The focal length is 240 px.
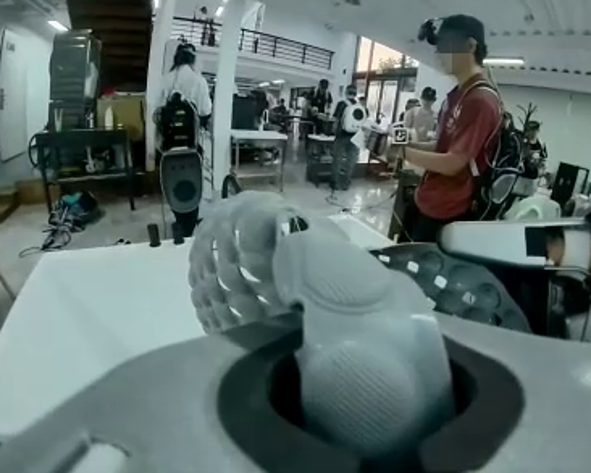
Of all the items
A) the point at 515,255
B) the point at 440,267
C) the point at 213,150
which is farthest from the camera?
the point at 213,150

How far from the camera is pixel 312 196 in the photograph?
3.46 metres

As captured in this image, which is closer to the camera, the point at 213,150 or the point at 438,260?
the point at 438,260

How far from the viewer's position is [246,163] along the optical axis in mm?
3660

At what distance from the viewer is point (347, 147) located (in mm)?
3447

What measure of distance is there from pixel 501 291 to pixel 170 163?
1762 millimetres

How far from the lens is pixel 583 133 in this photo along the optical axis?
2.36 m

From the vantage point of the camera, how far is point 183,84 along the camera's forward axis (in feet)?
5.27

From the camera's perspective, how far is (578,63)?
1629 mm

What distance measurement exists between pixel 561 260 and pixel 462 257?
6.4cm

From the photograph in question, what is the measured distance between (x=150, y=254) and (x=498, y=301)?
110.0cm

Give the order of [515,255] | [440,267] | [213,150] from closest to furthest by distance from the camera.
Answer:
1. [515,255]
2. [440,267]
3. [213,150]

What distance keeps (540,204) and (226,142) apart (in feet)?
11.44

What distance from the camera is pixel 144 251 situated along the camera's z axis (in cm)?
98.1

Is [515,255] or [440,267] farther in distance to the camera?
[440,267]

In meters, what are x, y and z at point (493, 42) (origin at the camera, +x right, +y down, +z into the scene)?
(3.203, -3.222, 2.327)

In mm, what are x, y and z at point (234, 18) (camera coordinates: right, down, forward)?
(-961, -2666, 2394)

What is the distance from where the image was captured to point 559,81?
2362 mm

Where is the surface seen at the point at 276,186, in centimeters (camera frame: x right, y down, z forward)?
(-29.3, -74.0, 366.3)

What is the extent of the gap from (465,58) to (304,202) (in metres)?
2.69

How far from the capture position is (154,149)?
10.009 ft

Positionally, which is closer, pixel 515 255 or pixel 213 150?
pixel 515 255

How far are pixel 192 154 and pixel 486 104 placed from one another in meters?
1.68
